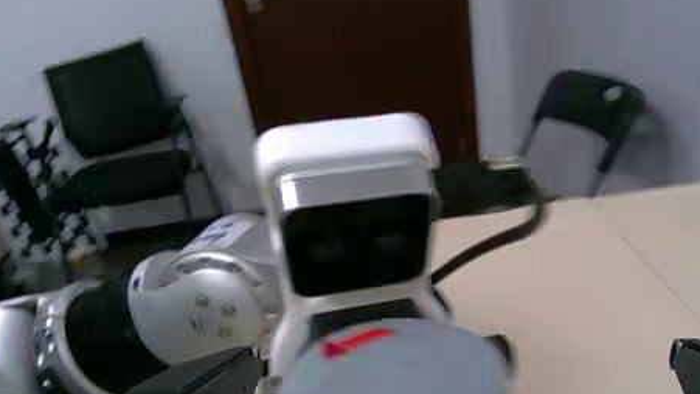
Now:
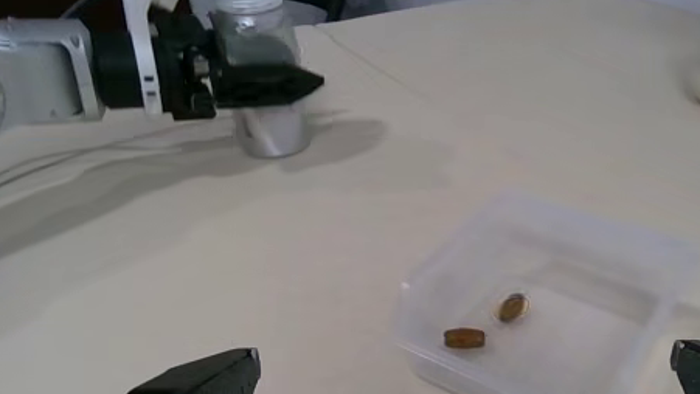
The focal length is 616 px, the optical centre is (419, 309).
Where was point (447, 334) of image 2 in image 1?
out of view
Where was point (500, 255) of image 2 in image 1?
out of view
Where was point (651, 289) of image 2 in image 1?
out of view
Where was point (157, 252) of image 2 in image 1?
out of view
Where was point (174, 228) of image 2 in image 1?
out of view
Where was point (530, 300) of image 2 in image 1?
out of view
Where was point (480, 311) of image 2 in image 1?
out of view
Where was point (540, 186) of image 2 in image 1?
out of view
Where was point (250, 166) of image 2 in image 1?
hidden
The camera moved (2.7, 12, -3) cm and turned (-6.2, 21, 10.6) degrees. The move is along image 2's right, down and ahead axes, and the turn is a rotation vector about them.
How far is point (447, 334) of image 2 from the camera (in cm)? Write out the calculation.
Same point in image 1: out of view, so can't triangulate
Depth by eye: about 29.3 cm
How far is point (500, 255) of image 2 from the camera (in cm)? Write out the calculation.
Same point in image 1: out of view, so can't triangulate
Depth by eye: about 35.6 cm
